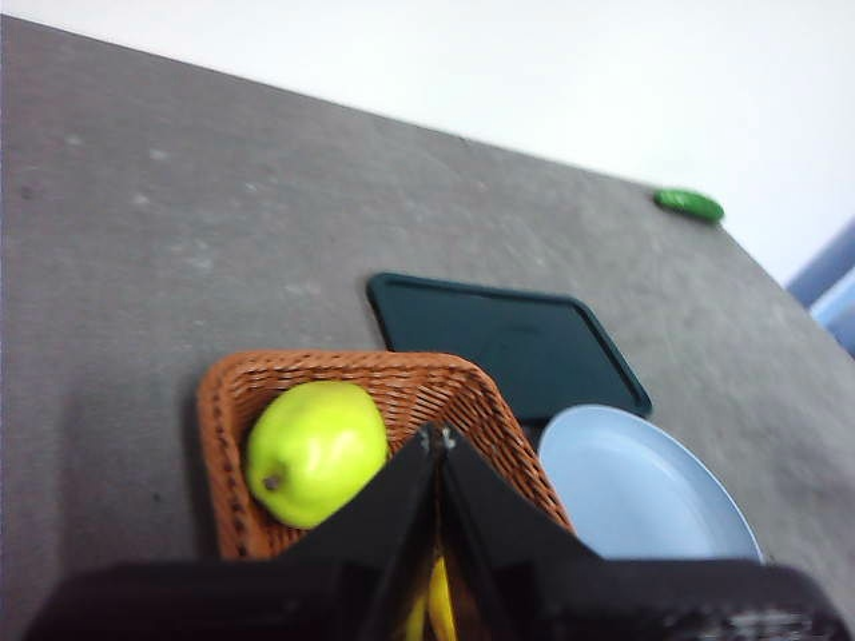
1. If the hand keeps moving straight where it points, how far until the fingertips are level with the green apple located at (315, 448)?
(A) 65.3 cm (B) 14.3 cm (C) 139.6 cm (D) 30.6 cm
(B) 14.3 cm
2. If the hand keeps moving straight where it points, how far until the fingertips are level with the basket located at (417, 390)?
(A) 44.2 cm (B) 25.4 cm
(B) 25.4 cm
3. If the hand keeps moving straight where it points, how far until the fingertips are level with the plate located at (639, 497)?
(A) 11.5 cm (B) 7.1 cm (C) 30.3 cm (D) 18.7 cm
(C) 30.3 cm
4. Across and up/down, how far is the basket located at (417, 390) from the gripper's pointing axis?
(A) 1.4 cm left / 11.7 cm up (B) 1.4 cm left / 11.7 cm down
(B) 1.4 cm left / 11.7 cm down
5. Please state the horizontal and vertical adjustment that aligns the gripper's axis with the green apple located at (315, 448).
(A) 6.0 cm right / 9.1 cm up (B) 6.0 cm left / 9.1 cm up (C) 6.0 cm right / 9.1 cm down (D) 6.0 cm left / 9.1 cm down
(D) 6.0 cm left / 9.1 cm down
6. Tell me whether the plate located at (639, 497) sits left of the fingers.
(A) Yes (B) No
(B) No
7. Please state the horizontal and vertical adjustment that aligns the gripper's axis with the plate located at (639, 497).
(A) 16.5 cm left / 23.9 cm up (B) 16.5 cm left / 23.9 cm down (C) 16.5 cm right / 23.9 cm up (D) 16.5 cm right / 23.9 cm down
(D) 16.5 cm right / 23.9 cm down
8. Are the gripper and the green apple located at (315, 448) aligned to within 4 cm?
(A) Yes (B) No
(B) No
